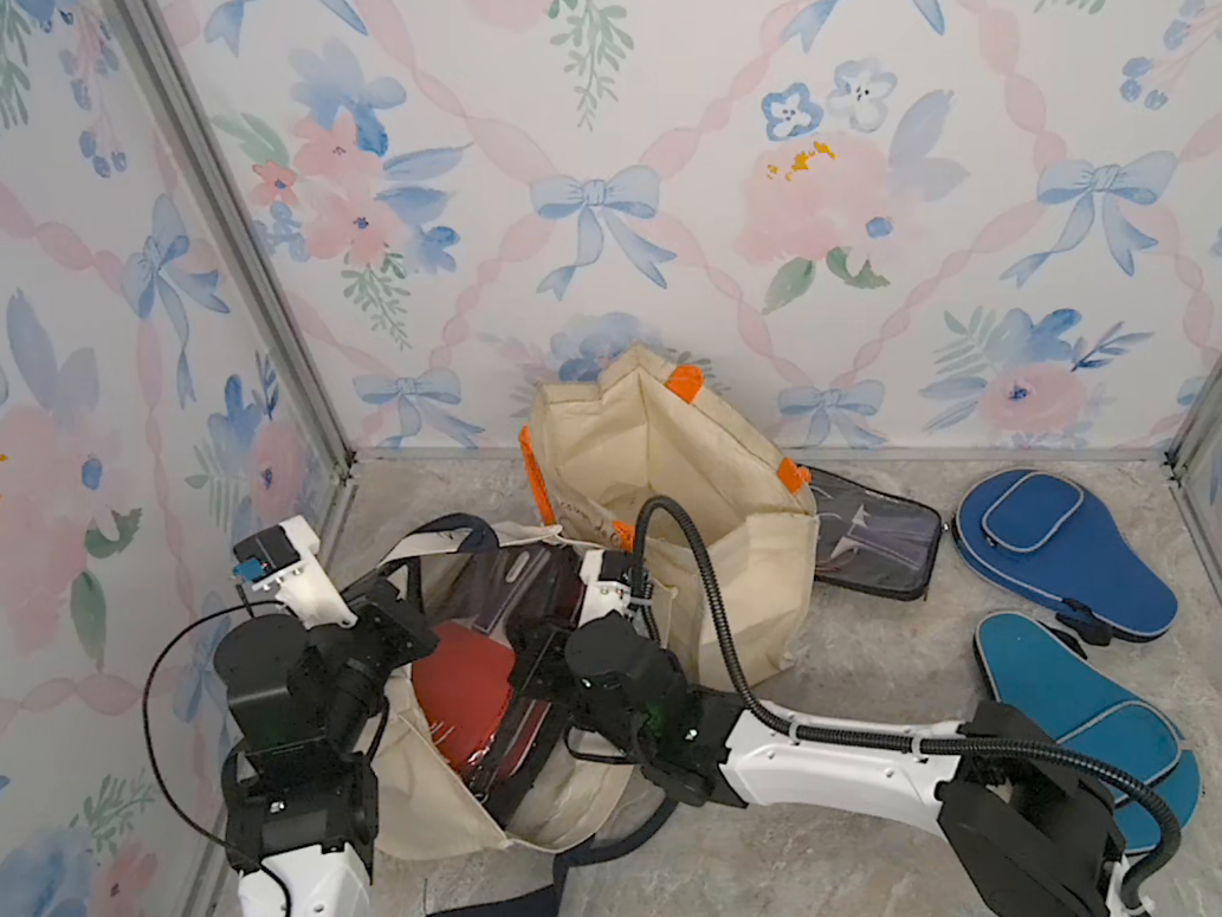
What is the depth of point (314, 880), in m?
0.513
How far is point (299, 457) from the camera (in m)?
1.180
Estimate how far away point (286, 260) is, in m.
1.027
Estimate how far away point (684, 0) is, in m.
0.831
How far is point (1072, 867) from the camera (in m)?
0.532
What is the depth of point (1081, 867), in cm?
53.6
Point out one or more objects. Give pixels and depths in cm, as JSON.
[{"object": "blue paddle case", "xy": [1046, 535], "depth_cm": 108.3}, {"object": "black paddle case", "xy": [866, 540], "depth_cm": 110.6}]
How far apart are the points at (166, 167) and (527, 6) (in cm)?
39.9
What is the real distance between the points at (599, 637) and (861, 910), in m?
0.408
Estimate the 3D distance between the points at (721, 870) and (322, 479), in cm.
79.5
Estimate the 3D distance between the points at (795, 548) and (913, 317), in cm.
40.7
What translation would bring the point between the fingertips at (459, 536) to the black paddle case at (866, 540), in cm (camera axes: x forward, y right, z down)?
36.1, 40.7, 0.0
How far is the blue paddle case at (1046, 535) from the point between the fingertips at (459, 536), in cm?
70.9
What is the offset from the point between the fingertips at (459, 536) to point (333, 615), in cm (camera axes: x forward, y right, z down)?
-9.3, -6.7, 5.9
